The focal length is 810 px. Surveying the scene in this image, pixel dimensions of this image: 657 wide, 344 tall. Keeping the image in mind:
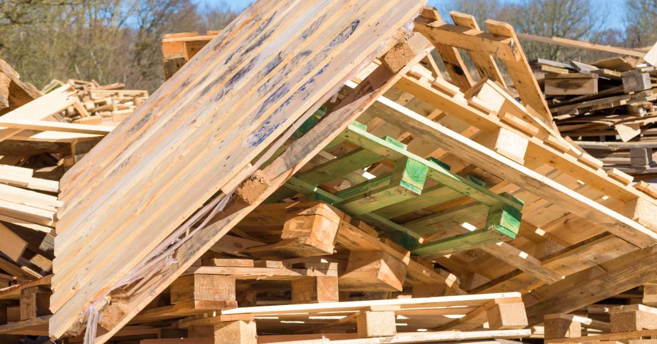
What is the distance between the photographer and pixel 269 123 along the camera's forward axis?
3.95 m

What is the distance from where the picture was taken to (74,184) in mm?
5669

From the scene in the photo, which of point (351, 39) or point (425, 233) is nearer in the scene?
point (351, 39)

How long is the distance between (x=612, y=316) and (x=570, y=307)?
458 millimetres

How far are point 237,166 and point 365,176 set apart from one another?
168 cm

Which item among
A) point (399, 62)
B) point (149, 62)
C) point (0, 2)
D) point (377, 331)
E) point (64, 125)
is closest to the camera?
point (399, 62)

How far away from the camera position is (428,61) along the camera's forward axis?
6550mm

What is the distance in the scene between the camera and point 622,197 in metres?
5.00

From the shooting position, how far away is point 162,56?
246 inches

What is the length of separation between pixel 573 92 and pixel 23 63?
69.7ft

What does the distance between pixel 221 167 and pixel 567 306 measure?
3164mm

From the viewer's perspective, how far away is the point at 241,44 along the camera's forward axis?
5.44 metres

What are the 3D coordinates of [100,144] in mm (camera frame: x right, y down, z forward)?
(-1700, -207, 6032)

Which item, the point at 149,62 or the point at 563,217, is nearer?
the point at 563,217

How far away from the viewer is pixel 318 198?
17.1 feet

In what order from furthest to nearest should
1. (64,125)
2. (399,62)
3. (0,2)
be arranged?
(0,2)
(64,125)
(399,62)

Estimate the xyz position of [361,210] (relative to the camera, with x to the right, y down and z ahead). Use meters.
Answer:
(0.21, 0.24, 5.04)

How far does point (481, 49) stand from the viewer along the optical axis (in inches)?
225

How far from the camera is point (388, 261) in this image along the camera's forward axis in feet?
17.3

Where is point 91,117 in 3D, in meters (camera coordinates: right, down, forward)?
(-2.14, -0.49, 7.30)

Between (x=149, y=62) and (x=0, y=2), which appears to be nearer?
(x=0, y=2)

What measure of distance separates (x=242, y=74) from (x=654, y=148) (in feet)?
20.5

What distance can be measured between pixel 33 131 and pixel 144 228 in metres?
2.26
